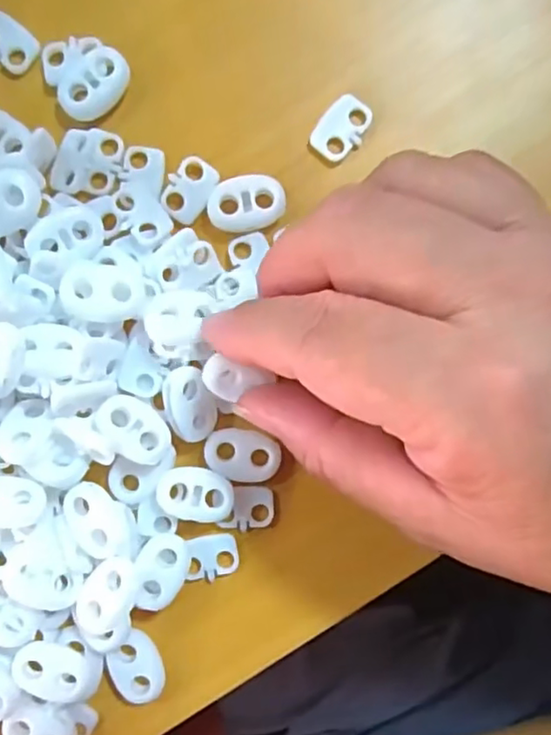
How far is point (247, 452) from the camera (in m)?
0.18
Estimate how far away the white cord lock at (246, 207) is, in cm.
17.8
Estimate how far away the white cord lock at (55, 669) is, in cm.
17.8
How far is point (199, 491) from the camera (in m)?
0.18
